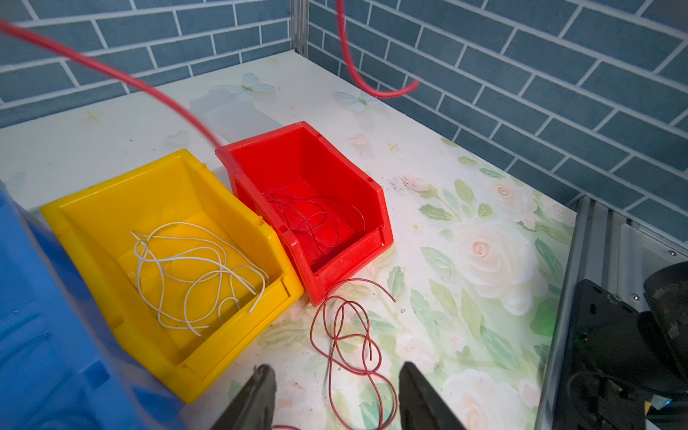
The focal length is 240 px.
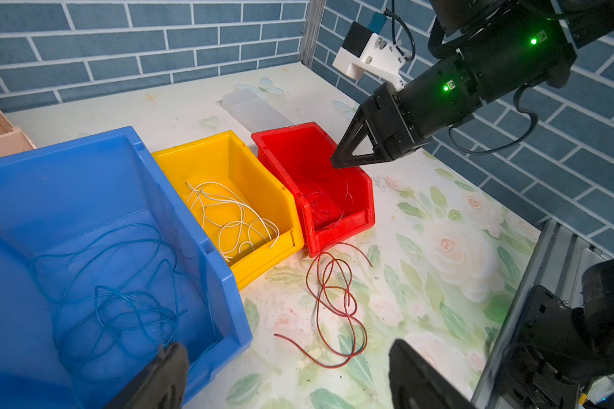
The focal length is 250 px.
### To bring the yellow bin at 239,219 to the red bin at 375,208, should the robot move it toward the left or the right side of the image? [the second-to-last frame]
right

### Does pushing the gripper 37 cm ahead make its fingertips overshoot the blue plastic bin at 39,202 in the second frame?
Yes.

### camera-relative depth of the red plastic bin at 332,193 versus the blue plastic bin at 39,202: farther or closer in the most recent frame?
farther

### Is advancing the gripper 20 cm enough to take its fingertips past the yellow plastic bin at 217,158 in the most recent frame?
No.

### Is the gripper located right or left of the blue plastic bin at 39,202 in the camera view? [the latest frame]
right

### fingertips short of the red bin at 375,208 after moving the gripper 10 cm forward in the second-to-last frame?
Yes.

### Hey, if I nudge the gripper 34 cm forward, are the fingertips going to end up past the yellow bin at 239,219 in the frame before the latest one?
Yes.

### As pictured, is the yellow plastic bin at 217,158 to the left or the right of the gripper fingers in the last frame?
left

